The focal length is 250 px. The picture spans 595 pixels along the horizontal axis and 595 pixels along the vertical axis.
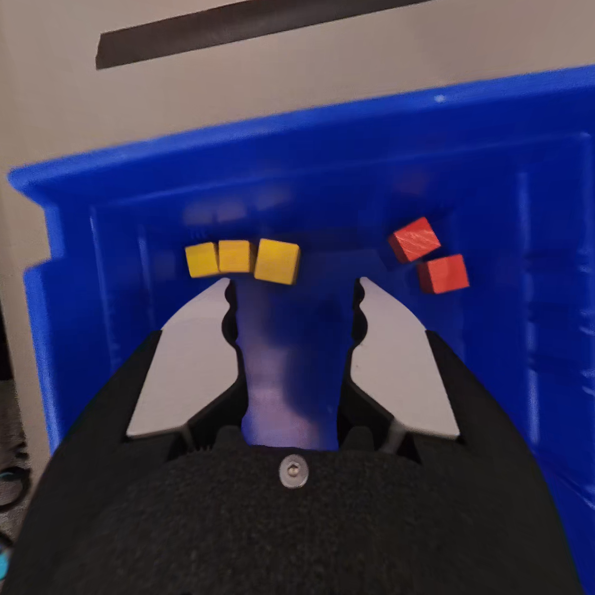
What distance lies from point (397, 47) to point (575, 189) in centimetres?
14.8

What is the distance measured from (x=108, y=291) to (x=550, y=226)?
19.8 cm

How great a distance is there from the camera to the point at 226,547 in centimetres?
4.0

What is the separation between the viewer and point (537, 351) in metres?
0.12

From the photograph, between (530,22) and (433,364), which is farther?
(530,22)

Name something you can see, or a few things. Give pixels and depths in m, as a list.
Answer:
- dark strip [257,32]: 0.174 m
- blue box [225,167]: 0.095 m

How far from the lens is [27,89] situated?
0.20m

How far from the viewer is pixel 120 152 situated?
8.5 cm

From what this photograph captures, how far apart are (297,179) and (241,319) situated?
0.11m

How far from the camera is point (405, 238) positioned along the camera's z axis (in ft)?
0.50

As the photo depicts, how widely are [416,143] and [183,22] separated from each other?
20.9 centimetres

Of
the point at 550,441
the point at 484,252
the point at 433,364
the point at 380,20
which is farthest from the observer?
the point at 380,20

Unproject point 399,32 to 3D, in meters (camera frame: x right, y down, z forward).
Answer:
(0.067, -0.175, 0.164)

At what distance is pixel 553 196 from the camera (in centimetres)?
10.2

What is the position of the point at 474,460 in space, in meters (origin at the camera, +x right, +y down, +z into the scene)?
(0.038, 0.035, 0.054)

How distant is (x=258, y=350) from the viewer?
7.44 inches

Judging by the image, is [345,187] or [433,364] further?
[345,187]

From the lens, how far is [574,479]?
0.10 meters
